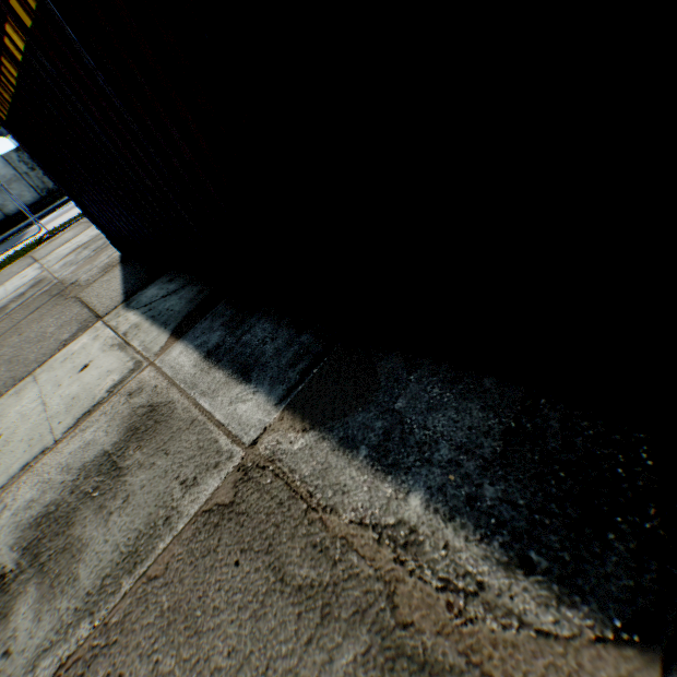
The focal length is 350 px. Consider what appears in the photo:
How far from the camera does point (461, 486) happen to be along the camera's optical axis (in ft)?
5.31

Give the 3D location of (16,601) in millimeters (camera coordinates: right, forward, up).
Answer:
(-1975, 2127, -1617)

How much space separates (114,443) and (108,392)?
2.69ft

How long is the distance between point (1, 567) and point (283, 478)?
216 cm

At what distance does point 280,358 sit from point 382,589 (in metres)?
1.73

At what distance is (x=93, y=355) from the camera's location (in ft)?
13.8

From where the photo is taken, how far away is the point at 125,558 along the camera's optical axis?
80.4 inches

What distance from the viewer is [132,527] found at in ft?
7.14

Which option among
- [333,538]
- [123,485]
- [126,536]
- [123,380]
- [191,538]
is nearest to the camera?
[333,538]

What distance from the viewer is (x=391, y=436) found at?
6.35 ft

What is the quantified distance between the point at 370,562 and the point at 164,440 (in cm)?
184

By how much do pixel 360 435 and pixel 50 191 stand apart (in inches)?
1231

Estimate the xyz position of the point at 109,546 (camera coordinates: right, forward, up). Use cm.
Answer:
(-141, 215, -129)

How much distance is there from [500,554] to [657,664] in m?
0.48

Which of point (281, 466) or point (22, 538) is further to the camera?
point (22, 538)

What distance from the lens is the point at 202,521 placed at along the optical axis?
2.02m

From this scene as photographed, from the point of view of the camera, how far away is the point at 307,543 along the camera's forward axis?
1.71 meters

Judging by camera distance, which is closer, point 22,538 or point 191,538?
point 191,538

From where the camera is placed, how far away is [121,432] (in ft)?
9.54

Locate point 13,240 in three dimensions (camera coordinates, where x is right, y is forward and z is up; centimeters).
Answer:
(-1797, 1932, 537)

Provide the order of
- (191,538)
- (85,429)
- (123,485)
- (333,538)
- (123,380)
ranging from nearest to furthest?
(333,538), (191,538), (123,485), (85,429), (123,380)

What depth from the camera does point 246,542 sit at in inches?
72.0

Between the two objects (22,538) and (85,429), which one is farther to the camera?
(85,429)
